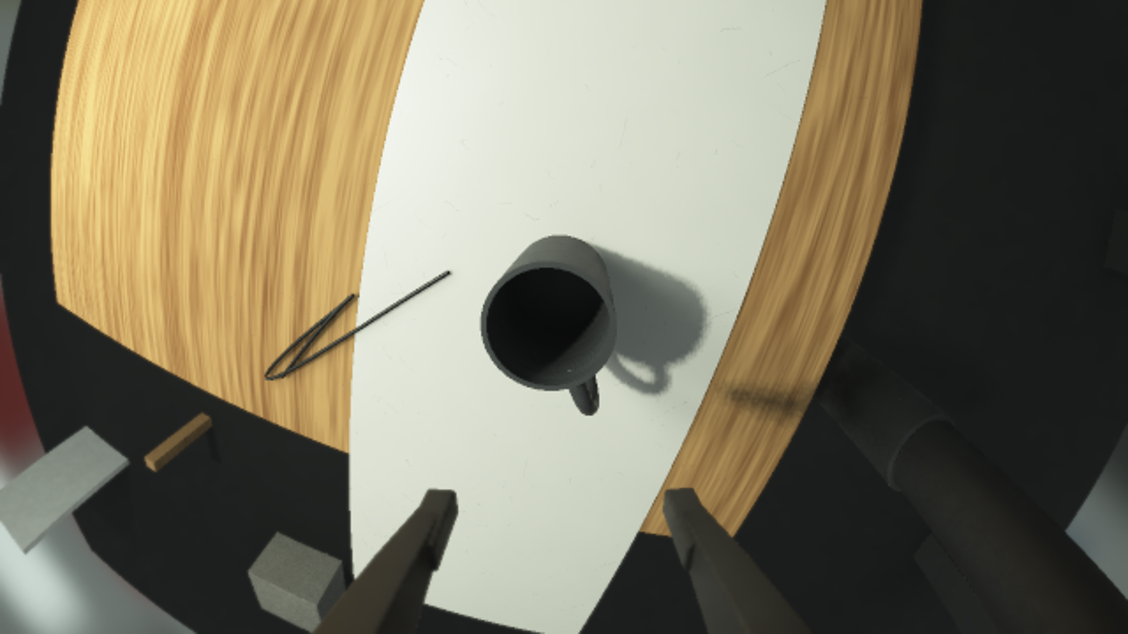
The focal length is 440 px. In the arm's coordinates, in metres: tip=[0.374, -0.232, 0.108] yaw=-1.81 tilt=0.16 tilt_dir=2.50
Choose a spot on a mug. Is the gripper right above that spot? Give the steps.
Mug: pixel (552, 319)
Going straight down, the gripper lands at: (577, 314)
Offset right in the image ≈ -0.017 m
Offset up in the image ≈ -0.004 m
Image right, in the arm's axes = (cos(yaw), sin(yaw)) = (cos(-1.81), sin(-1.81)) = (-0.237, -0.972)
Image up, in the arm's axes = (-sin(yaw), cos(yaw)) = (0.972, -0.237)
Move = offset right × image right + offset up × image up = -0.017 × (-0.237, -0.972) + (-0.004) × (0.972, -0.237) = (0.000, 0.017) m
Goal = tip + move = (0.374, -0.232) + (0.000, 0.017) = (0.374, -0.215) m
Length of the move = √(0.000² + 0.017²) = 0.017 m
Lined up (within 0.02 m)? 0.017 < 0.02, so yes
